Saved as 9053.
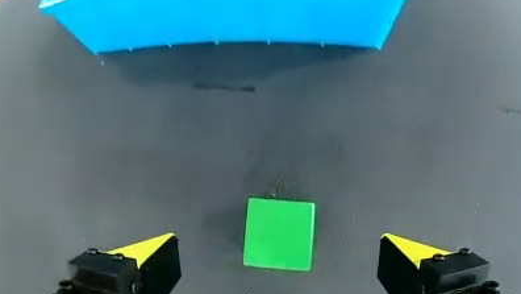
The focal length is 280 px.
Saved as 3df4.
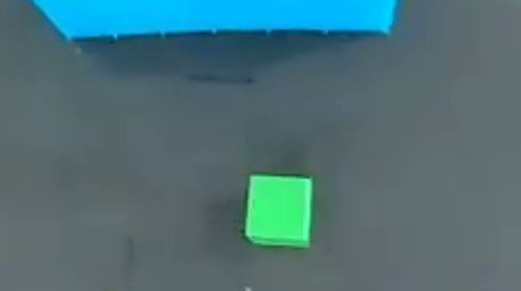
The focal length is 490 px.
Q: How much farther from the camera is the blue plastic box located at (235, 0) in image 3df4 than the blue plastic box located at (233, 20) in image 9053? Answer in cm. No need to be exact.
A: 11
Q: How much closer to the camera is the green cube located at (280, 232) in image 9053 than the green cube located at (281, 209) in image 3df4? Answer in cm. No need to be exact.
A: 11
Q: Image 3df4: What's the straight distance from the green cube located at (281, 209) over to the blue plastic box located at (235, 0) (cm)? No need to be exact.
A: 12
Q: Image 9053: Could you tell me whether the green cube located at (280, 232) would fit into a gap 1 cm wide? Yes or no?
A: no
